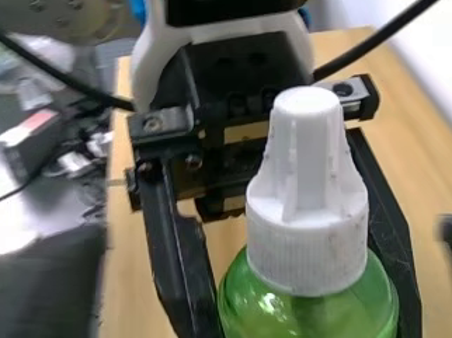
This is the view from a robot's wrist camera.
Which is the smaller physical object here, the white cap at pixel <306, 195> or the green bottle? white cap
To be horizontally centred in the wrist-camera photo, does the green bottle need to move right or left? left
